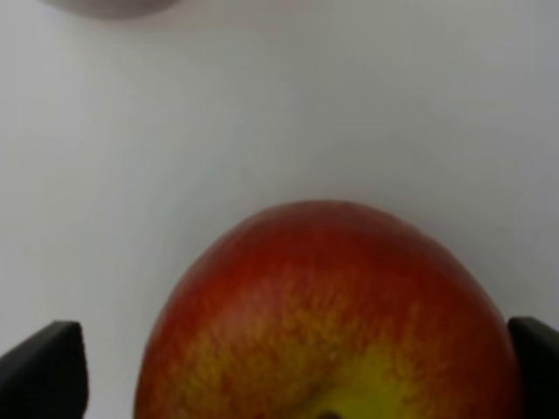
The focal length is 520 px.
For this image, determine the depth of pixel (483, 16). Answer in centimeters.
About 14.1 cm.
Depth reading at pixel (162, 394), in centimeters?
About 8.2 cm.
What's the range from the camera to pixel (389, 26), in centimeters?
About 14.2 cm.
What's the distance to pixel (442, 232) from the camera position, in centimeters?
About 14.9 cm.
